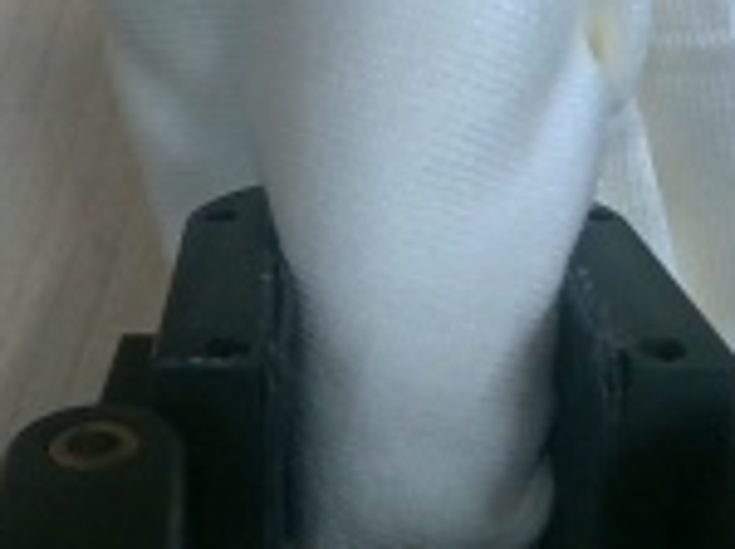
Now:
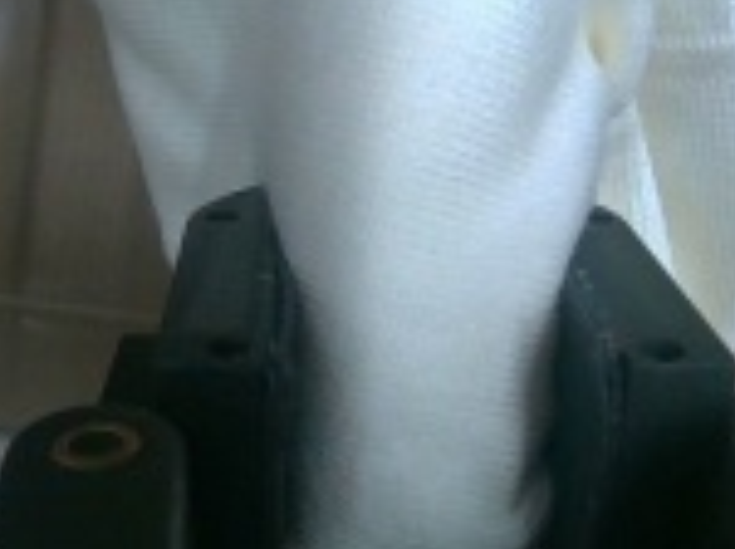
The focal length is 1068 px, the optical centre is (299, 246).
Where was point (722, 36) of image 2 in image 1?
moved
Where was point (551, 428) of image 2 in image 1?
on the gripper
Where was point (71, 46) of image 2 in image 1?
out of view
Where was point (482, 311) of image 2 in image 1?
moved
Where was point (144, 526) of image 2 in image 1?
on the gripper
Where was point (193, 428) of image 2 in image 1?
on the gripper
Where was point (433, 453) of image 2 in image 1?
moved
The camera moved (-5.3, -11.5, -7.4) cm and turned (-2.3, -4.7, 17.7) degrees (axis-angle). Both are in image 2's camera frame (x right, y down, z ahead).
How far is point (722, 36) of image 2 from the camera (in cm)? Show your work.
Match in image 1: it moved, so can't triangulate
Estimated depth ~ 9.8 cm
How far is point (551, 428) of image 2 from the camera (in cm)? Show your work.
Match in image 1: it moves with the camera, so can't triangulate
Estimated depth ~ 9.2 cm
